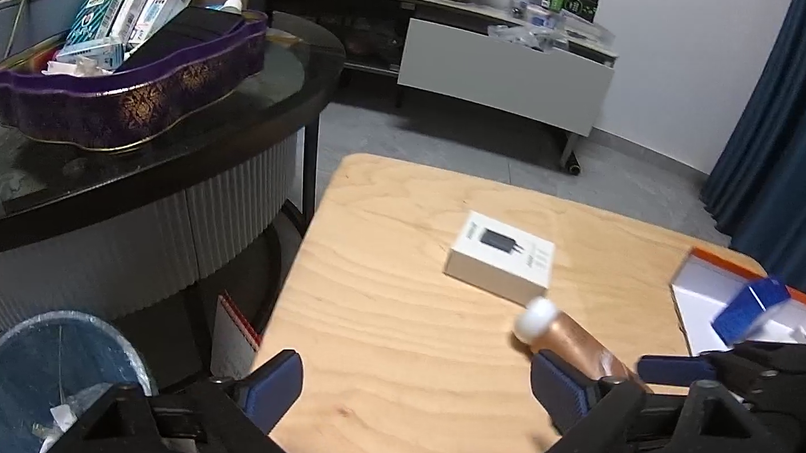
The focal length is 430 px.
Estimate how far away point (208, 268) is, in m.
0.451
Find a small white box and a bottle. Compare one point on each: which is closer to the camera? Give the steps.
Small white box: at (494, 256), depth: about 30.7 cm
Bottle: at (541, 326), depth: about 26.0 cm
Depths: 26.0 < 30.7
Answer: bottle
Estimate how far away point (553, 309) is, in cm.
26.7
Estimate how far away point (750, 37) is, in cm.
115.6
